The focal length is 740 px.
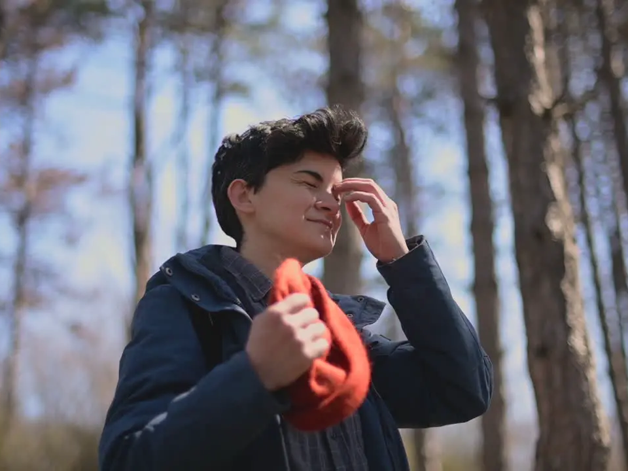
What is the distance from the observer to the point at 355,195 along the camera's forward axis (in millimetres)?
1684

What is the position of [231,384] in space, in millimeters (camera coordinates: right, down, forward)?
(-134, 244, 1204)

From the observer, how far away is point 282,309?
3.96 feet

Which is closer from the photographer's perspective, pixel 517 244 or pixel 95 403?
pixel 517 244

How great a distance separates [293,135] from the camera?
175cm

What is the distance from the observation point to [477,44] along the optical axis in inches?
403

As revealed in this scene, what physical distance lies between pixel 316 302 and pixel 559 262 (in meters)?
3.17

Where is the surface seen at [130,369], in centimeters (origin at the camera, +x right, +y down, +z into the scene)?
(-34, 25, 138)

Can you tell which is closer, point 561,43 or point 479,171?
point 479,171

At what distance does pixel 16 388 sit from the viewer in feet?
44.7

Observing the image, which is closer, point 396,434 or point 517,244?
point 396,434

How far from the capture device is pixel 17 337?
1401 centimetres

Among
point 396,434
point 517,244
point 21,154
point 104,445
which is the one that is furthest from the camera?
point 21,154

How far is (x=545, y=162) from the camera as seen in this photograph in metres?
4.48

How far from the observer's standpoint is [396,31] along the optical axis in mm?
14265

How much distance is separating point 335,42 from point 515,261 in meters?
2.38

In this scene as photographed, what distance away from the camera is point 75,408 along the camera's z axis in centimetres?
1038

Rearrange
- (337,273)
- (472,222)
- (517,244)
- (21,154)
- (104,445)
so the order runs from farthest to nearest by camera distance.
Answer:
(21,154), (472,222), (337,273), (517,244), (104,445)

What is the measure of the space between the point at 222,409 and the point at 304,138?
2.53 ft

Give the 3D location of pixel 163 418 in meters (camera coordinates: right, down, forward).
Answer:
(-0.25, 0.31, 1.23)

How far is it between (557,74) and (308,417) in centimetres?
1215

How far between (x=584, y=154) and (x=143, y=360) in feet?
37.2

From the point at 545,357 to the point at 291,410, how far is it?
3227 millimetres
